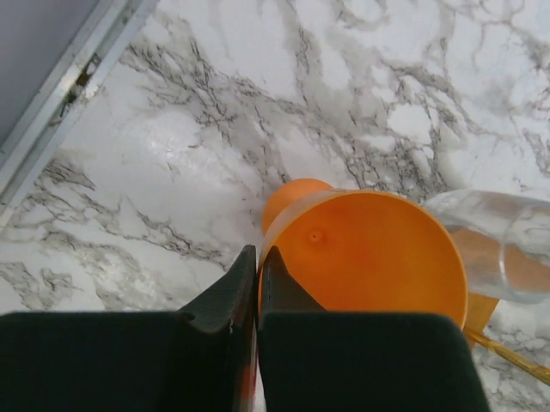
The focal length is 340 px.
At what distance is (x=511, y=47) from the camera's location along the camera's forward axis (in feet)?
1.272

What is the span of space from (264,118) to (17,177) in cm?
21.5

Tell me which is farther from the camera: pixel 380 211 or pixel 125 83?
pixel 125 83

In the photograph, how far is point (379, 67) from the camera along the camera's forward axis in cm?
34.5

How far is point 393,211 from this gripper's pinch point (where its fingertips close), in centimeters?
6.1

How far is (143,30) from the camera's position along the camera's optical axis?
285 millimetres

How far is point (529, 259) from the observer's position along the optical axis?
0.186 meters

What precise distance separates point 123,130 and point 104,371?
294mm

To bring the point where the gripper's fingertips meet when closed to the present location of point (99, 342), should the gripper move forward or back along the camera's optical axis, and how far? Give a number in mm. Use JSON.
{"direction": "back", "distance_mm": 117}

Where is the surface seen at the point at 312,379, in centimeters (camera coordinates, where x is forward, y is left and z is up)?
(3.0, -0.3, -1.5)

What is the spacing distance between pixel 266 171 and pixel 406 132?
6.26 inches

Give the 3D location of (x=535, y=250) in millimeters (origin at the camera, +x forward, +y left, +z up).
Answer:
(186, -144, -22)

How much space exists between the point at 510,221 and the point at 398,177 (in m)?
0.182

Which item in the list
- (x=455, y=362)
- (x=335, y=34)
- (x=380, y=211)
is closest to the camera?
(x=455, y=362)

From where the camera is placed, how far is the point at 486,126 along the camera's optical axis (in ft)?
1.268

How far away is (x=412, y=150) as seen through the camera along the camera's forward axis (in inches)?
14.28

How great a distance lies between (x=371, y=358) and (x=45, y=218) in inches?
12.52

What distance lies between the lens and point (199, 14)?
29.5cm

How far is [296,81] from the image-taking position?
0.323 meters

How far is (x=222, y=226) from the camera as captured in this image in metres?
0.315

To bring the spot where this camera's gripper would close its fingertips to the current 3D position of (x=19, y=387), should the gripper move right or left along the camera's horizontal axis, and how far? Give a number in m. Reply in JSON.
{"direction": "left", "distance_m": 0.016}

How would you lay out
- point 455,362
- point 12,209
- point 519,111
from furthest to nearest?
point 519,111
point 12,209
point 455,362

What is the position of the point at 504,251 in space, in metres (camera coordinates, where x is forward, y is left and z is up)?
(0.182, -0.124, -0.023)

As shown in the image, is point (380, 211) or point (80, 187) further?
point (80, 187)

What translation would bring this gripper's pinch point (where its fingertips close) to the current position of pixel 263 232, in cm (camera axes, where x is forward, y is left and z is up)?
(17.4, 0.7, -0.2)

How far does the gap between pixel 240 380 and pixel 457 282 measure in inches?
3.87

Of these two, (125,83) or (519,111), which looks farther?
(519,111)
